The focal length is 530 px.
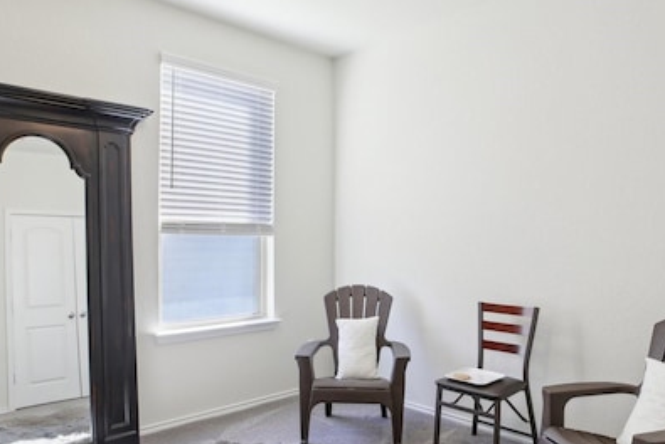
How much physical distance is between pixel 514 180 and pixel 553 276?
27.0 inches

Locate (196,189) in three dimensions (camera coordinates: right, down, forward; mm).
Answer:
(-986, -232, 3915)

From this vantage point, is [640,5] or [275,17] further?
[275,17]

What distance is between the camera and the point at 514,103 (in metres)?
3.50

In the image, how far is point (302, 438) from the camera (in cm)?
333

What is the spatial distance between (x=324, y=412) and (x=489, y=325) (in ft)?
4.65

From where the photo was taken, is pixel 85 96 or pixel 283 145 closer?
pixel 85 96

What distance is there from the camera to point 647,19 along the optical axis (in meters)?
2.91

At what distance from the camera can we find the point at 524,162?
11.3 ft

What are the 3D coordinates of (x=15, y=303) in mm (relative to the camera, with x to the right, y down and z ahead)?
(-1743, 458, 2984)

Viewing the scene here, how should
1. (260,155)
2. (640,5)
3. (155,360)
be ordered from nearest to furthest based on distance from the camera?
(640,5) → (155,360) → (260,155)

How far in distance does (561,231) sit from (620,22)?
4.10ft

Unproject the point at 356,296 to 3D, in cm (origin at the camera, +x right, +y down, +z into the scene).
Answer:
(18, 57, 395)

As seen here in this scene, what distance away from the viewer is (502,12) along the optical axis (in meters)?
3.57

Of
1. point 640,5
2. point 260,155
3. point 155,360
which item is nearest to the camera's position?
point 640,5

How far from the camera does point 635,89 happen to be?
2948 mm

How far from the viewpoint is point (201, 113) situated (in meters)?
3.96

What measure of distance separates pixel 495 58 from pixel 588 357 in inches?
81.1

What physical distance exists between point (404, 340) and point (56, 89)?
294 centimetres

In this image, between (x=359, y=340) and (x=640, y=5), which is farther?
(x=359, y=340)

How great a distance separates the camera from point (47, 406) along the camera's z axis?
3074 millimetres

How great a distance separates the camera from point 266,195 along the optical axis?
4331 millimetres

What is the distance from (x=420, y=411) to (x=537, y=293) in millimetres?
1351
